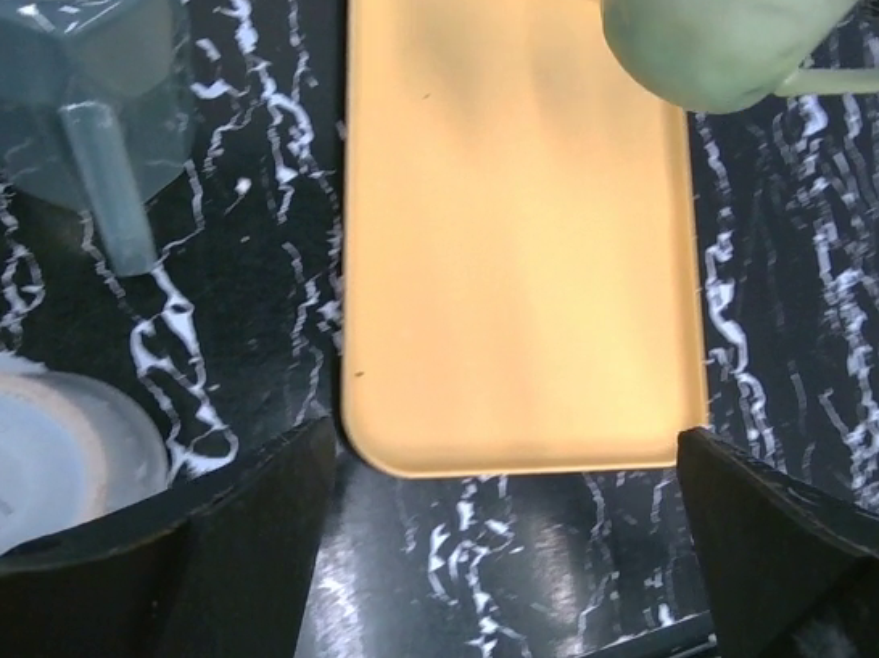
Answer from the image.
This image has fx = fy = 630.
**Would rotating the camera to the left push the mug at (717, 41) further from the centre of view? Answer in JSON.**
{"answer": "yes"}

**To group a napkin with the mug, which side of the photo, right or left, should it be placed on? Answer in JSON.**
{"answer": "right"}

